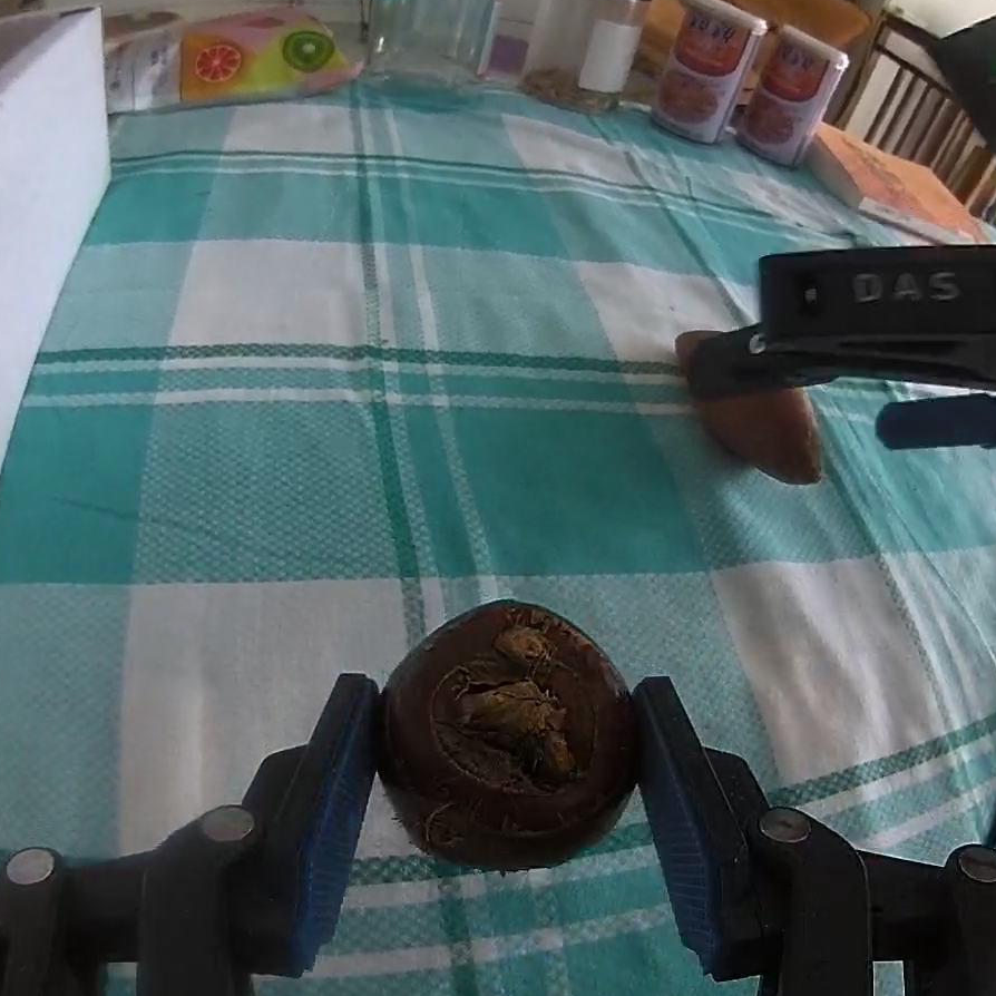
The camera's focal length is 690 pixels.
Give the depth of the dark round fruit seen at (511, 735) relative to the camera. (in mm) Approximately 103mm
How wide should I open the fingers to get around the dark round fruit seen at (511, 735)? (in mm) Approximately 44mm
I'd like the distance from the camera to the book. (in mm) Approximately 498mm
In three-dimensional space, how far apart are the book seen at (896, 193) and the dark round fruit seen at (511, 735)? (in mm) Approximately 625mm
